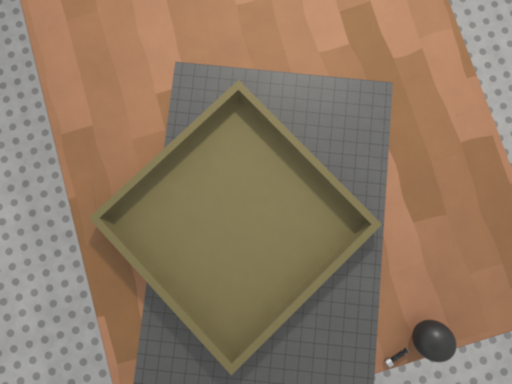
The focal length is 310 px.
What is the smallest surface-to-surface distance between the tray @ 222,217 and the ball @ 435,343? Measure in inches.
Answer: 4.0
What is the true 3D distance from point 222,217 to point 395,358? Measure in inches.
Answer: 9.5
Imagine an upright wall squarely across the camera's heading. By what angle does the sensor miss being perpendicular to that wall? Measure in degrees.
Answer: 5
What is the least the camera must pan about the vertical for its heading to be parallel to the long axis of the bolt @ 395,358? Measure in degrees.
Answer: 59
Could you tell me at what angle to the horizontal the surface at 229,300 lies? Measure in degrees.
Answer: 0
